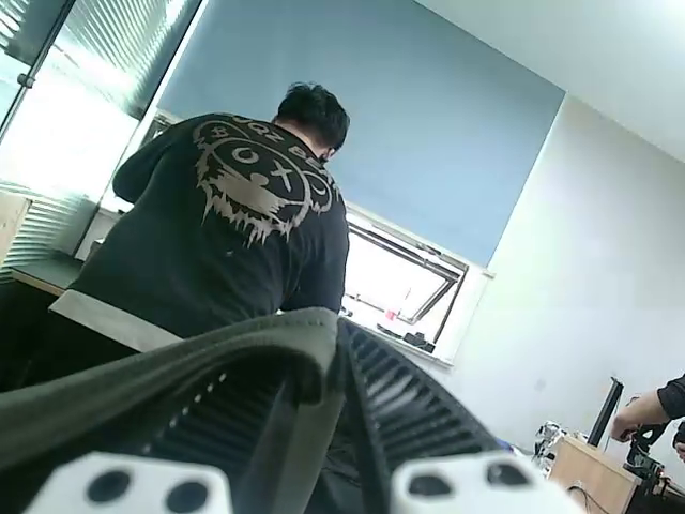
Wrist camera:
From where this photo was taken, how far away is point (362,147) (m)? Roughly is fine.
2.3 metres
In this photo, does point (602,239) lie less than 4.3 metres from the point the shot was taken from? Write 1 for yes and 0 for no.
1
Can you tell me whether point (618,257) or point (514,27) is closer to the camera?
point (514,27)
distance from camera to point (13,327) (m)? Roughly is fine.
1.7 metres
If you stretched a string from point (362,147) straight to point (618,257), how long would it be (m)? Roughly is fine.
1.5 metres
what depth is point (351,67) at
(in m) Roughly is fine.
2.3 metres
